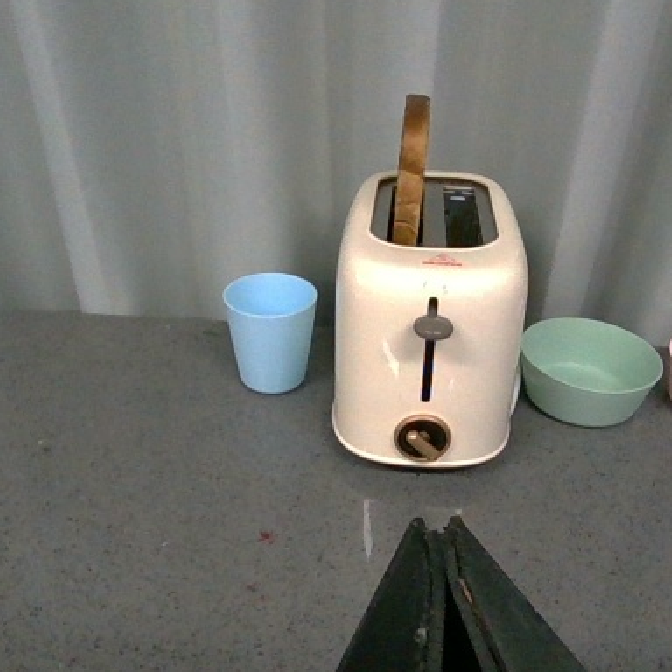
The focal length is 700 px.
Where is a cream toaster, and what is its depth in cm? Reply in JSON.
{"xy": [427, 308], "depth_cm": 43.3}
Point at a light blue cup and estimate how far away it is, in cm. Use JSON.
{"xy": [280, 352], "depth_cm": 57.7}
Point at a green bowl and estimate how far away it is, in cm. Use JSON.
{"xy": [592, 370], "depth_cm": 64.9}
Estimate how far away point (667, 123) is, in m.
0.585
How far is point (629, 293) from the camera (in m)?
0.678
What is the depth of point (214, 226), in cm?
65.9
